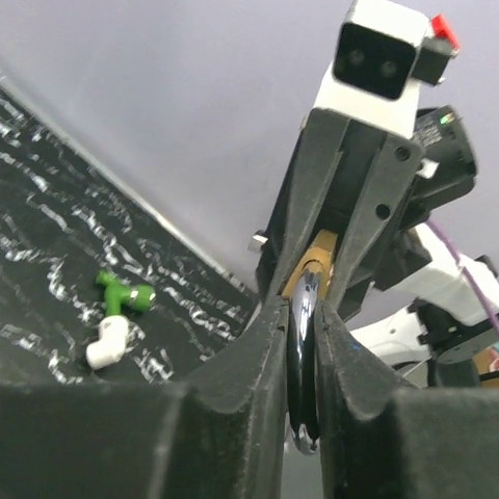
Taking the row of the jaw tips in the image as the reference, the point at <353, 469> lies below it.
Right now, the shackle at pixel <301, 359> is 0.027 meters from the gripper tips.
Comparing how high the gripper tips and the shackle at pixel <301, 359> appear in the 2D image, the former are higher.
